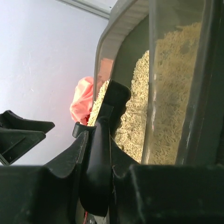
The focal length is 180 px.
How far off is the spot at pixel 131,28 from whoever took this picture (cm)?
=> 34
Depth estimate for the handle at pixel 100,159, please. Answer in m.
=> 0.09
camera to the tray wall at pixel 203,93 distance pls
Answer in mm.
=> 169
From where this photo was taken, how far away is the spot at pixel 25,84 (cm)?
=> 76
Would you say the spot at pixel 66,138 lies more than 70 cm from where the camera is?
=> Yes.
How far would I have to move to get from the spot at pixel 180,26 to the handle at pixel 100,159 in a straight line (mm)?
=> 151
